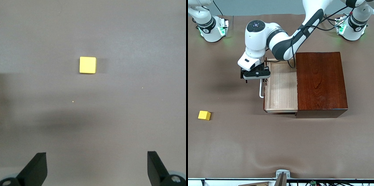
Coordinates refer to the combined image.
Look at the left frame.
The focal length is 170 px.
### Hey, how wide's the yellow block at <88, 65>?
[A] 54 mm
[B] 28 mm
[C] 15 mm
A

